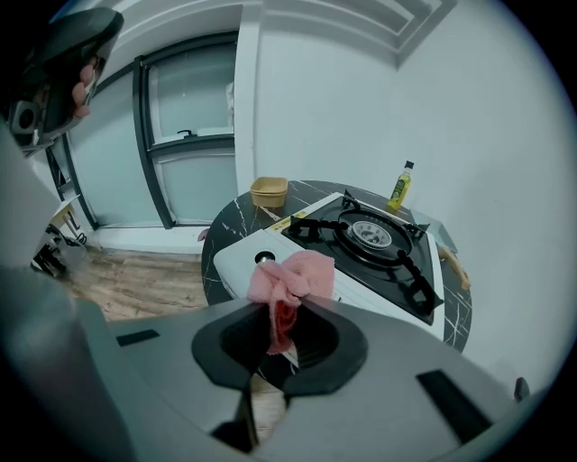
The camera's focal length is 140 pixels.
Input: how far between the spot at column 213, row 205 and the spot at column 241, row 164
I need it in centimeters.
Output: around 68.2 centimeters
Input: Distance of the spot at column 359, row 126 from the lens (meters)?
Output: around 0.726 meters
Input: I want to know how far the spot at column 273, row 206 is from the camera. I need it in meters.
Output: around 0.430 meters
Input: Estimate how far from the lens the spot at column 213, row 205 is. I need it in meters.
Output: around 1.261 meters
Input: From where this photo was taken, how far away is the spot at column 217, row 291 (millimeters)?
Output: around 194 millimeters
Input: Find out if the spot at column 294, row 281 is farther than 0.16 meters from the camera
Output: nope
